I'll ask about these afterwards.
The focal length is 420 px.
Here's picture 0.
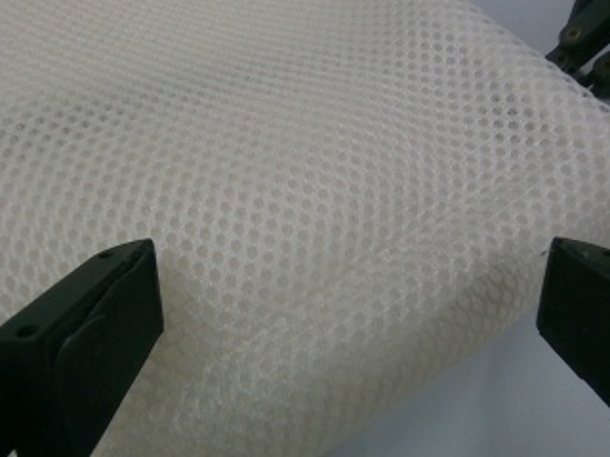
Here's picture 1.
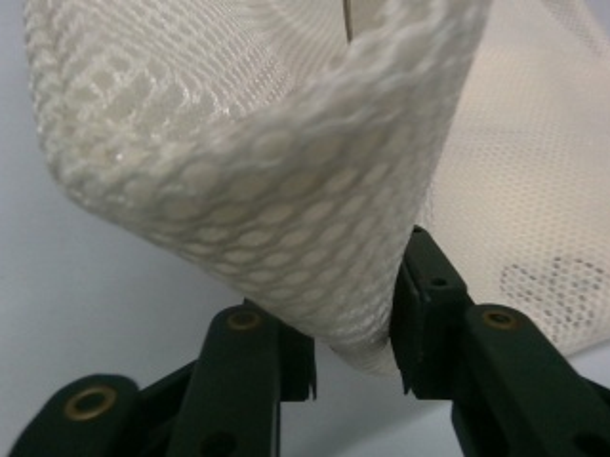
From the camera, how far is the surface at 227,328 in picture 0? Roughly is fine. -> 4 in
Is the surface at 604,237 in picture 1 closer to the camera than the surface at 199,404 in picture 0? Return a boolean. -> False
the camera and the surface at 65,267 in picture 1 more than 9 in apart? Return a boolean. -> False
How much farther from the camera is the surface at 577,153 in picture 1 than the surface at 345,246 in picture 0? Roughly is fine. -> 5 in
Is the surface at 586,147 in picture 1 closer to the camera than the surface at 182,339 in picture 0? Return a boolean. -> False
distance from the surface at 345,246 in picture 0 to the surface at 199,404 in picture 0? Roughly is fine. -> 2 in
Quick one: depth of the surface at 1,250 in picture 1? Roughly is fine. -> 6 in
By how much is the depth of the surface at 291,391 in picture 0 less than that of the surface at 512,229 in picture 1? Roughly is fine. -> 4 in
